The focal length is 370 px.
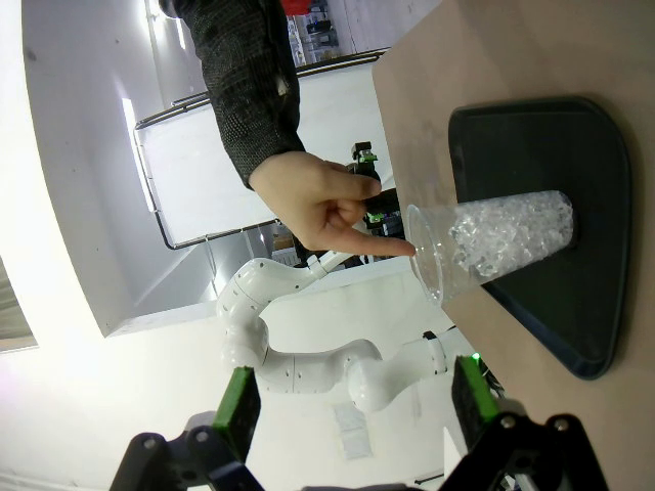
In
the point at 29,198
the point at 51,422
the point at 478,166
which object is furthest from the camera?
the point at 51,422

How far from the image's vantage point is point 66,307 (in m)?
2.02

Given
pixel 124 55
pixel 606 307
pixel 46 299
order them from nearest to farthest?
pixel 606 307 < pixel 46 299 < pixel 124 55

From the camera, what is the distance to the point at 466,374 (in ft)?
0.39

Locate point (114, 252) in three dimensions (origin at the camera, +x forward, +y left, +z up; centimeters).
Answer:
(249.9, 165.1, 4.2)

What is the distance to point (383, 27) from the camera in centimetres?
312.6

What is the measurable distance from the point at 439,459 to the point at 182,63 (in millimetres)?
5689

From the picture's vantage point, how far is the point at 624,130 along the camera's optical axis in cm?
19.1

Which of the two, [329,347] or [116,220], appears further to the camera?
[116,220]

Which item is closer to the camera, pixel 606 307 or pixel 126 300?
pixel 606 307

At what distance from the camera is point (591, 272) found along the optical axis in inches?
10.80

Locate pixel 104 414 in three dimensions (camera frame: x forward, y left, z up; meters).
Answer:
(2.223, 1.680, -1.184)

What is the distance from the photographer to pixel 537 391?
421mm

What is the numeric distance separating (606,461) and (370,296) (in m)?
1.65

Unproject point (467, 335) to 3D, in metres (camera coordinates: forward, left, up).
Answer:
(0.685, -0.278, -0.155)

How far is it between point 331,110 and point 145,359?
2029mm

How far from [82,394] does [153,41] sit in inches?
155.73

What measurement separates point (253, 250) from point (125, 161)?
394.5cm

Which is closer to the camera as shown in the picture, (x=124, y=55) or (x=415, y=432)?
(x=415, y=432)

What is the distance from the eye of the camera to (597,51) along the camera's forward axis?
18.8 centimetres

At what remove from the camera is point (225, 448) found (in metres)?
0.10

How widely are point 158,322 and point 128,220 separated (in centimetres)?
116.2

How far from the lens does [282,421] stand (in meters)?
2.26
